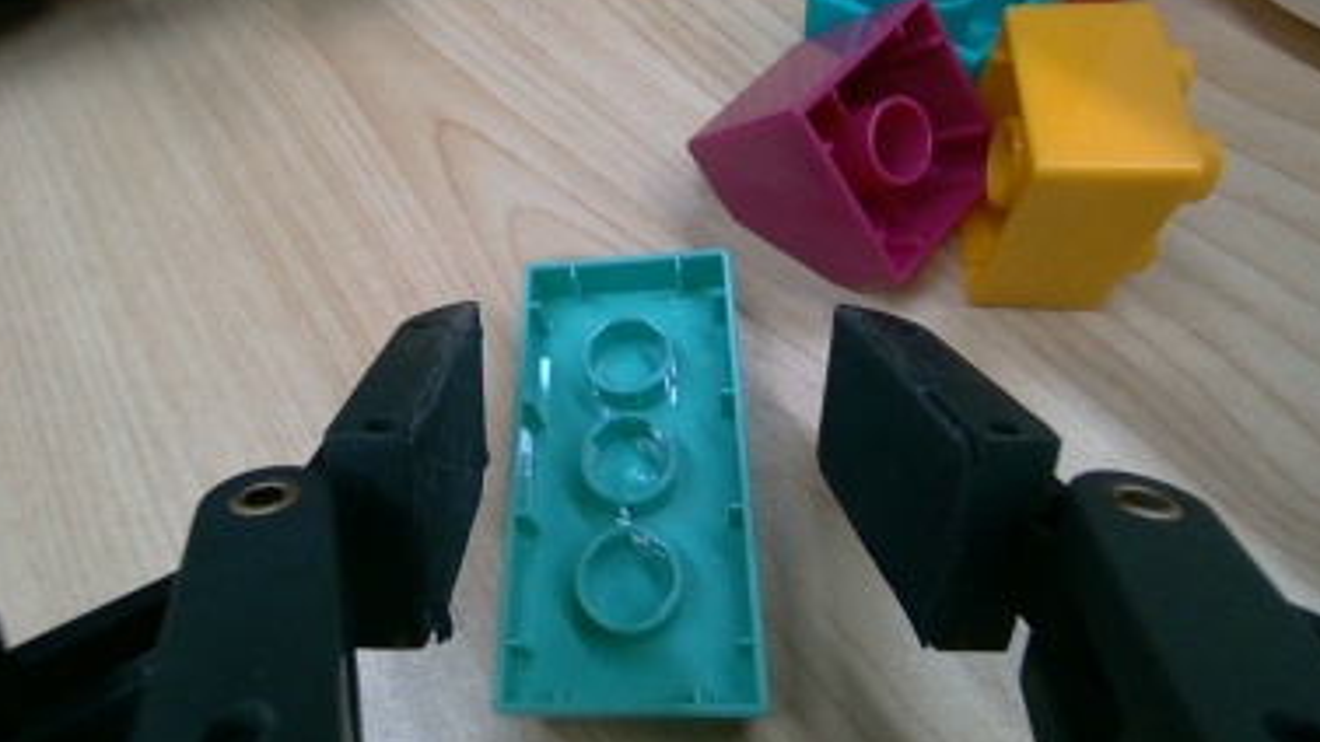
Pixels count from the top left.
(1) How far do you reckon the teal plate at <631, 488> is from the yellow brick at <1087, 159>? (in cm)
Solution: 7.1 cm
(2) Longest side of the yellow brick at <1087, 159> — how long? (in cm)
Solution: Probably 4.3 cm.
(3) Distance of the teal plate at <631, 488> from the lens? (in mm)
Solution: The camera is 106 mm from the teal plate at <631, 488>.
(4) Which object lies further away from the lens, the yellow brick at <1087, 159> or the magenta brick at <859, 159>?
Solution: The magenta brick is deeper.
